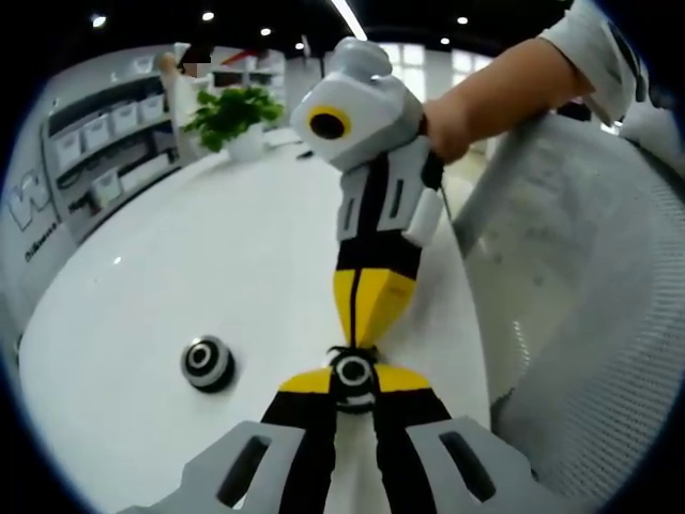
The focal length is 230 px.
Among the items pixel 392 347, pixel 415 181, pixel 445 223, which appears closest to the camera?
pixel 415 181

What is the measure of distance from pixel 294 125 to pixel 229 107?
2.167 ft

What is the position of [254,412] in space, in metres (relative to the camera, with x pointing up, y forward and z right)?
(-0.097, 0.115, -0.062)

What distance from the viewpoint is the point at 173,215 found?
0.38 m

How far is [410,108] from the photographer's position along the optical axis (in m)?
0.12

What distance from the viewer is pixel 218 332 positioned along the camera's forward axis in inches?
6.49

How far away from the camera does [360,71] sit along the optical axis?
10.2cm

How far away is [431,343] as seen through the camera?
152mm

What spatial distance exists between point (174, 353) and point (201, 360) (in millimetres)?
55

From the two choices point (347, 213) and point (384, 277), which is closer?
point (384, 277)

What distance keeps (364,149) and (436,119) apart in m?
0.07

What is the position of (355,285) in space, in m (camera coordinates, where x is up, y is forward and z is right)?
(-0.013, 0.136, 0.004)

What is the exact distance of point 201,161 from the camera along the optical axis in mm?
947

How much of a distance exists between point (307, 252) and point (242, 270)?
0.07 m

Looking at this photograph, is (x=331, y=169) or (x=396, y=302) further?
(x=331, y=169)

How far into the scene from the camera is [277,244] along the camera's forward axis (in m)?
0.26

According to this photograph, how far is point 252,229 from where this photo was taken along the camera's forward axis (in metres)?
0.29

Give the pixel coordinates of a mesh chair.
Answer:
[578, 322]
